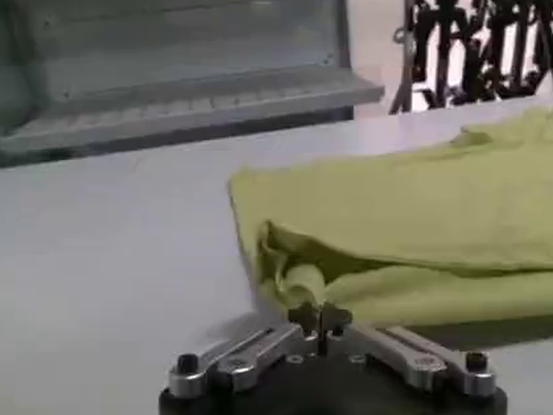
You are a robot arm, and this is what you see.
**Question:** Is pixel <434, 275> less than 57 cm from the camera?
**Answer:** yes

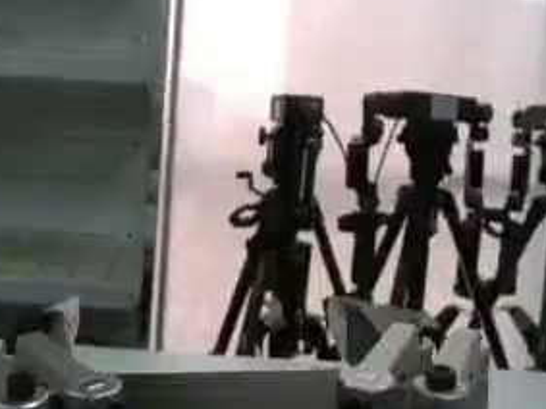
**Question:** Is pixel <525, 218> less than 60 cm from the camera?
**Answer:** no

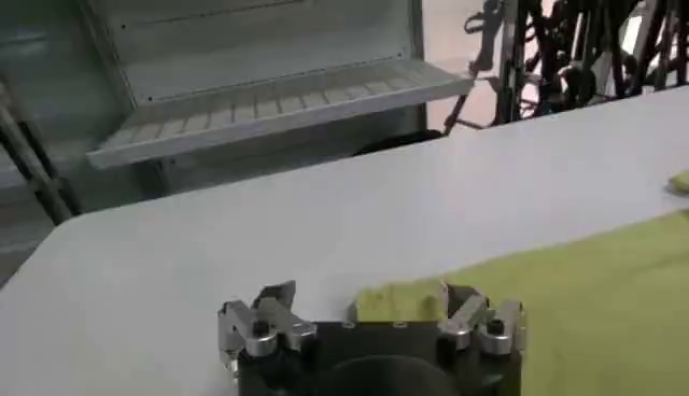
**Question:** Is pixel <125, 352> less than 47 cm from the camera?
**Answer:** yes

